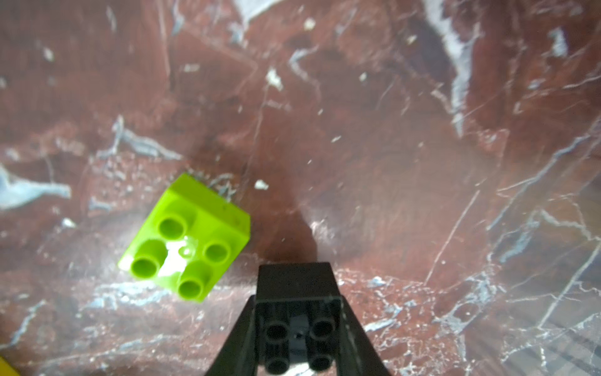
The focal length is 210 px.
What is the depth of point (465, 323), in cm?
15.2
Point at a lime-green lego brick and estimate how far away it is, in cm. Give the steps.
Position in the image: (191, 239)
Edge pixels: (148, 217), (226, 269)
Apparent size = √((226 - 148)² + (269 - 217)²) = 94 px
Physical size ≈ 3.1 cm
Depth = focal length × physical size / apparent size = 210 × 3.1 / 94 = 6.9 cm
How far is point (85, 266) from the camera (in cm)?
8.8
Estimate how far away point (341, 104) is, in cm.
8.9
